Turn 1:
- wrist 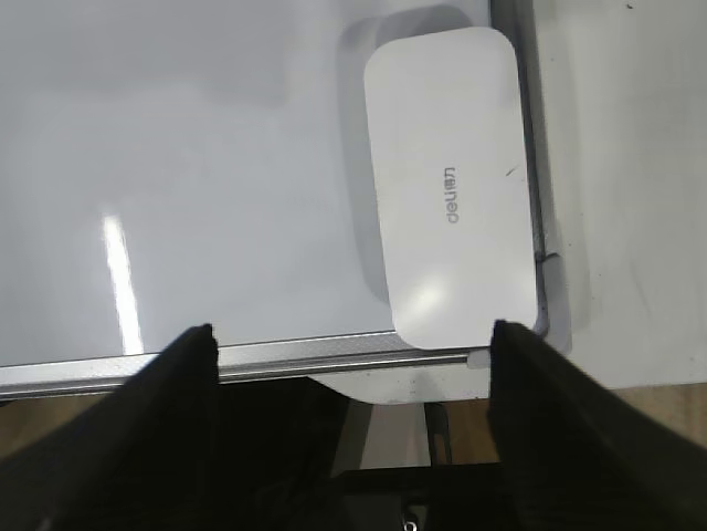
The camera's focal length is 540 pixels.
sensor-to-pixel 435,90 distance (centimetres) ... 21.9
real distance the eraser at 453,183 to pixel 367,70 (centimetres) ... 5.9
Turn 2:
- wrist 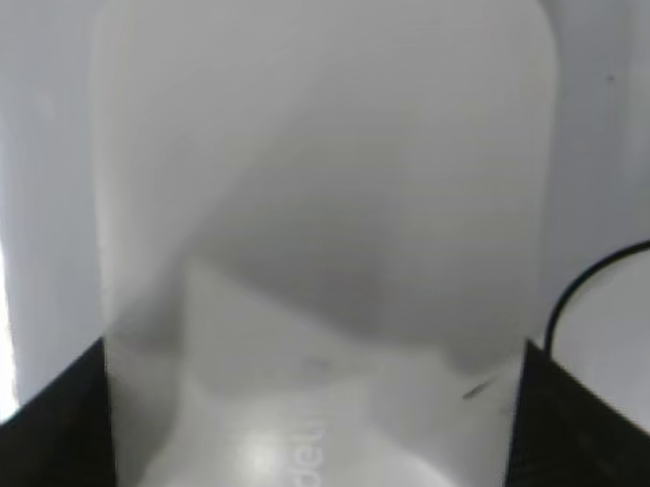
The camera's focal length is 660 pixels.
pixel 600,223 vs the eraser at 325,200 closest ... eraser at 325,200
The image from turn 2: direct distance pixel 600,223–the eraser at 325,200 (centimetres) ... 5.6
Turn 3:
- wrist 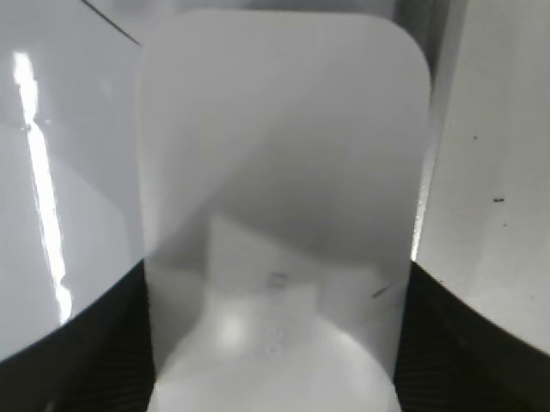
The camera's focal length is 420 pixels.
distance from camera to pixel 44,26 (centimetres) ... 12.3
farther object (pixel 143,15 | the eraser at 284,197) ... pixel 143,15
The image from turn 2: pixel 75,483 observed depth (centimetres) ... 8.5
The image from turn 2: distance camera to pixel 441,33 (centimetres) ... 8.5
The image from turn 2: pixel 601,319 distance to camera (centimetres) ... 12.5
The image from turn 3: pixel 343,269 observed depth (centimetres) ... 9.6
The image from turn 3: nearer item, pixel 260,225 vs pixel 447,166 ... pixel 260,225
